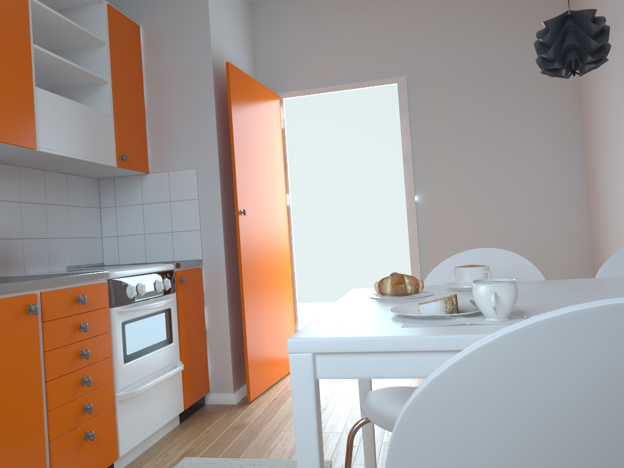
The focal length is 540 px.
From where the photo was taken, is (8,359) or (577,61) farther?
(8,359)

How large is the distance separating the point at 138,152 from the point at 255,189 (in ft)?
2.46

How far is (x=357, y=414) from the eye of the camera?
2.86m

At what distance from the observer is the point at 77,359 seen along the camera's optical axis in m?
2.05

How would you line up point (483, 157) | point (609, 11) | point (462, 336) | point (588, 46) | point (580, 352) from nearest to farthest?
1. point (580, 352)
2. point (462, 336)
3. point (588, 46)
4. point (609, 11)
5. point (483, 157)

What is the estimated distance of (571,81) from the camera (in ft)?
11.9

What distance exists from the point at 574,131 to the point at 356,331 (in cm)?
331

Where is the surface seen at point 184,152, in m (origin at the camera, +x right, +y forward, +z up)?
(-0.68, 3.29, 0.46)

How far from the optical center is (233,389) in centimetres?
321

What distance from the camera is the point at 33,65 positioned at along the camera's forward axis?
7.90ft

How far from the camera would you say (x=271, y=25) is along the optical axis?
13.5 feet

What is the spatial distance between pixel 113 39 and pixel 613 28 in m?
2.75

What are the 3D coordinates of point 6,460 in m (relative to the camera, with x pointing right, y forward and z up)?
(-0.90, 1.69, -0.73)

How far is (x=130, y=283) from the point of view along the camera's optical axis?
8.02 ft

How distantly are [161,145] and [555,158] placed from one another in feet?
8.52

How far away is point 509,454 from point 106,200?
3.25 meters

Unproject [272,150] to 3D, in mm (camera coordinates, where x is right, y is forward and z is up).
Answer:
(-163, 3813, 545)

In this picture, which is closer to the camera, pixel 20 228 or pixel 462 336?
pixel 462 336

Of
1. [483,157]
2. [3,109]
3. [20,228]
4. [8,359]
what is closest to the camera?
[8,359]

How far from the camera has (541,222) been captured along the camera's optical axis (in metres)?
3.66

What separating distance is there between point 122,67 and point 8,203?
102cm

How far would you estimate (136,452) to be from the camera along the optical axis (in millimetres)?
2461

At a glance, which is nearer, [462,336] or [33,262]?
[462,336]
